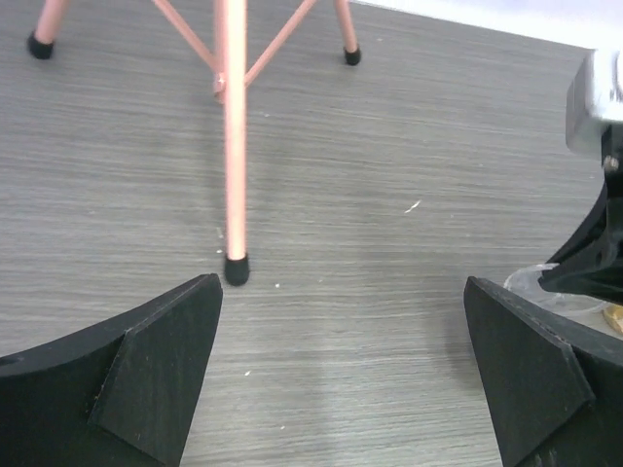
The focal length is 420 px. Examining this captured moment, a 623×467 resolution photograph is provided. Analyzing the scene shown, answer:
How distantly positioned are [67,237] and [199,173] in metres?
0.115

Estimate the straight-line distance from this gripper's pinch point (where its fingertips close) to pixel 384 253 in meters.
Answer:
0.240

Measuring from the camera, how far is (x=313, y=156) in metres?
0.422

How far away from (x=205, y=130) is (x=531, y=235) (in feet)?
1.135

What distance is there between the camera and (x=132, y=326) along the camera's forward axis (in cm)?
9.9

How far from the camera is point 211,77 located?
1.472ft

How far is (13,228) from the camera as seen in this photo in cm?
33.7

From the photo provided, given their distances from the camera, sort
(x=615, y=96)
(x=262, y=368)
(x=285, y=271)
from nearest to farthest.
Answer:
1. (x=615, y=96)
2. (x=262, y=368)
3. (x=285, y=271)

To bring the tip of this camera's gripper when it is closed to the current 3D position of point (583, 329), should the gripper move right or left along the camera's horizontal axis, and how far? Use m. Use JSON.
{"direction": "right", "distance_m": 0.052}

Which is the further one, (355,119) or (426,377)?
(355,119)

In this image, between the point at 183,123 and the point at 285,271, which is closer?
the point at 285,271

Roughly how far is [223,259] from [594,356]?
1.008 feet

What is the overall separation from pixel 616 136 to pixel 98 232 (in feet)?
1.140

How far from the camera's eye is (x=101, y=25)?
0.457 metres

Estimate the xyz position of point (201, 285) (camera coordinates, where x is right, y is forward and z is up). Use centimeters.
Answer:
(-3.4, 13.5, -1.6)

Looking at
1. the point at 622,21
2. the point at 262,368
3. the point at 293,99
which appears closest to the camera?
the point at 262,368

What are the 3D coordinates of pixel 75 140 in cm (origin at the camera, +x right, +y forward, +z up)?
(-20.5, 38.4, 8.1)

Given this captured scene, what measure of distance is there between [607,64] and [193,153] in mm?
332

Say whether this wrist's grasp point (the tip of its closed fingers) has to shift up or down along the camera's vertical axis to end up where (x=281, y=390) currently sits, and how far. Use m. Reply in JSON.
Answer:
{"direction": "down", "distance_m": 0.096}

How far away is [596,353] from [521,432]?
0.123 ft

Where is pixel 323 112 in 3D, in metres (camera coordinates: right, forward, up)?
(0.014, 0.453, 0.130)

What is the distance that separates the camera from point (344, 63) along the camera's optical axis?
1.632 feet

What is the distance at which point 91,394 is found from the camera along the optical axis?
0.256 ft

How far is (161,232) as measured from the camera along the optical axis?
0.356 m

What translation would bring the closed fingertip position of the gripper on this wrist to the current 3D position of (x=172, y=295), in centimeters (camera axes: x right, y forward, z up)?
(-5.0, -2.5, 0.1)

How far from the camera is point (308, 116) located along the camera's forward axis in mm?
447
